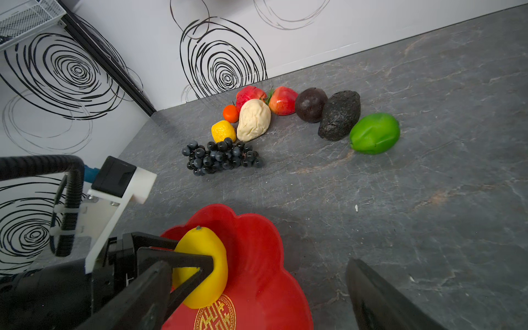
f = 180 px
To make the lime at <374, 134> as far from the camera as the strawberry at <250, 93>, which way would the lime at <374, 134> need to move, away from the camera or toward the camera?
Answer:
away from the camera
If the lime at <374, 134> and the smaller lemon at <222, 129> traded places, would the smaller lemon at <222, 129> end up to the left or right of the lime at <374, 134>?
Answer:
right
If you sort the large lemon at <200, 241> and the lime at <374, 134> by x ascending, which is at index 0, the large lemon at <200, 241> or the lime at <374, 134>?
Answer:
the large lemon
